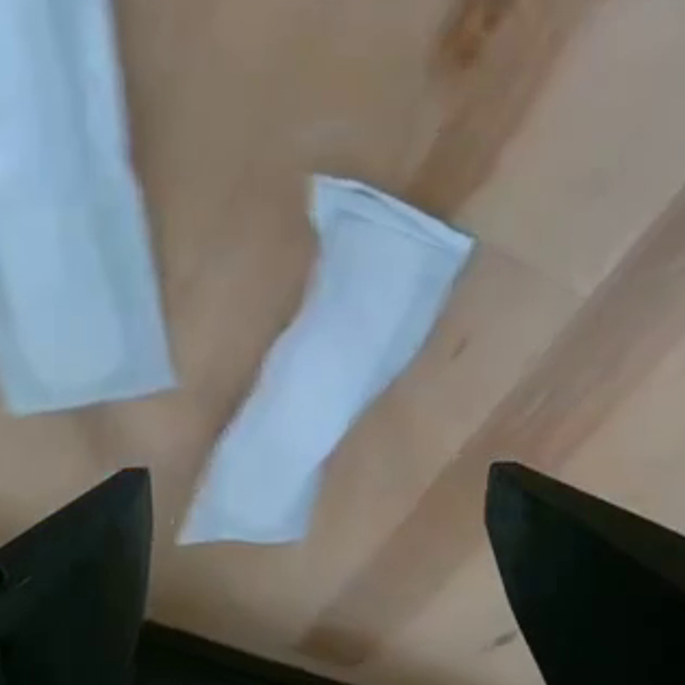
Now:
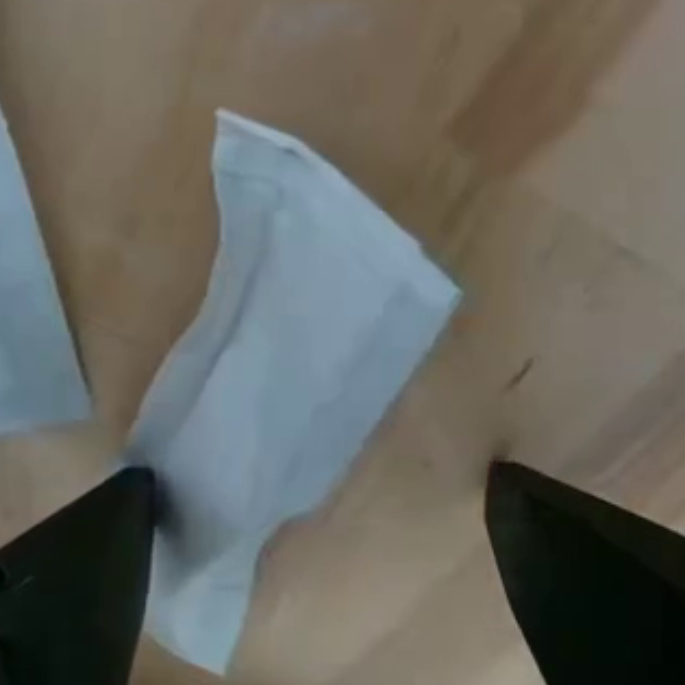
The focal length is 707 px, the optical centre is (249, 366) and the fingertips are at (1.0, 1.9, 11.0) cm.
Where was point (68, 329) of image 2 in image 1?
[163, 324]
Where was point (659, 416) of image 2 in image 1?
[555, 376]
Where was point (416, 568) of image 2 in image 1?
[400, 498]
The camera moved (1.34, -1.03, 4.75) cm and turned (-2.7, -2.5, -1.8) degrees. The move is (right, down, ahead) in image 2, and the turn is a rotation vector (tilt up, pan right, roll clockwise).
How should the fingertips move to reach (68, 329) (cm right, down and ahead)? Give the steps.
Match in image 1: (163, 324)
Lens distortion: small
Without the rotation = (163, 324) rotated by (2.7, 2.5, 1.8) degrees = (196, 288)
Parallax in x = 196 − 68 = 128 px
Pixels from centre = 196 − 249 = -53 px
Depth = (focal length × move right − pixels from centre × move ahead) / parallax = (707 × 1.34 − (-53) × 4.75) / 128 = (947.38 − (-251.75)) / 128 = 1199.13 / 128 = 9.4 cm
Right of the camera = (x − centre x) × depth / focal length = (68 − 249) × 9.4 / 707 = -2.4 cm
Down from the camera = (y − centre y) × depth / focal length = (329 − 366) × 9.4 / 707 = -0.5 cm
Offset = (right, down, depth) − fingertips = (-2.4, -0.5, 9.4) − (1.0, 1.9, 11.0) = (-3.4, -2.4, -1.6) cm
Between the fingers? no
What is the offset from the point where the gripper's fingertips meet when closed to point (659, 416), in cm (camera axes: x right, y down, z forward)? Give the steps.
Match in image 1: (555, 376)
Lens distortion: small
Without the rotation = (555, 376) rotated by (2.7, 2.5, 1.8) degrees = (592, 353)
Parallax in x = 592 − 659 = -67 px
Pixels from centre = 592 − 249 = 343 px
Depth = (focal length × move right − pixels from centre × move ahead) / parallax = (707 × 1.34 − 343 × 4.75) / (-67) = (947.38 − 1629.25) / (-67) = -681.87 / (-67) = 10.2 cm
Right of the camera = (x − centre x) × depth / focal length = (659 − 249) × 10.2 / 707 = 5.9 cm
Down from the camera = (y − centre y) × depth / focal length = (416 − 366) × 10.2 / 707 = 0.7 cm
Offset = (right, down, depth) − fingertips = (5.9, 0.7, 10.2) − (1.0, 1.9, 11.0) = (4.9, -1.2, -0.8) cm
Between the fingers? maybe
